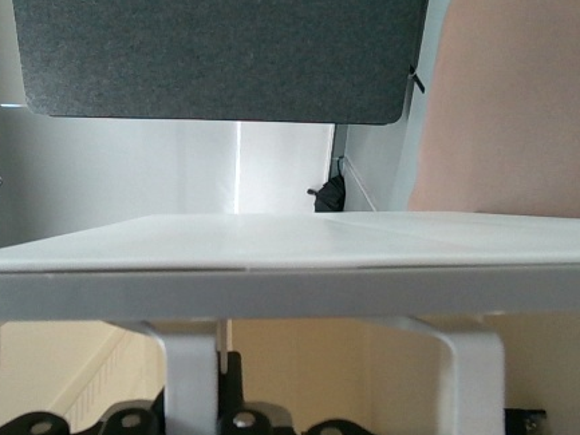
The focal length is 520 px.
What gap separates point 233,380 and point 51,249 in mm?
62

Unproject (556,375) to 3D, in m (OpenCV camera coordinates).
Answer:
(0.101, 0.060, 0.209)

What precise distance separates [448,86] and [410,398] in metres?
0.416

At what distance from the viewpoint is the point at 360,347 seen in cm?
25.2

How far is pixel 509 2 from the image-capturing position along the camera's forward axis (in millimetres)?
418

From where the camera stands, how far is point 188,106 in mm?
2599

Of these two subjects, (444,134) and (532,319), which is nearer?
(532,319)

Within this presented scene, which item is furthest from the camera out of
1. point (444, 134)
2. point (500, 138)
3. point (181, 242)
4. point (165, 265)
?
point (444, 134)

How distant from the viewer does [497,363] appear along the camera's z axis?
0.413ft

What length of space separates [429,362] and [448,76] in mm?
432

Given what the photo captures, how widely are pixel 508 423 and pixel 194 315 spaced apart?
6.47 inches

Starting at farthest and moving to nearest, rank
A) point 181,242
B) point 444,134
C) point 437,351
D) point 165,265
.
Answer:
point 444,134 → point 181,242 → point 437,351 → point 165,265

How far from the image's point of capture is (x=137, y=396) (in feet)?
0.958

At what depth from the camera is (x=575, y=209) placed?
34.0 centimetres

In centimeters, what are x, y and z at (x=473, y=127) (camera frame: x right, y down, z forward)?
(16.1, -8.0, 47.3)

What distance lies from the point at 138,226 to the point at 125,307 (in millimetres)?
179

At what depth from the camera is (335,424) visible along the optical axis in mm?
117

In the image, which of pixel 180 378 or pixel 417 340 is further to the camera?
pixel 417 340

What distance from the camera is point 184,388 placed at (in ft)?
0.381

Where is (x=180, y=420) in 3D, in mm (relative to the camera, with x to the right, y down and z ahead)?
(-25, 46, 117)

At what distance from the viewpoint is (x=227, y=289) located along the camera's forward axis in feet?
0.363

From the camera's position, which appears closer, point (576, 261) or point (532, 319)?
point (576, 261)
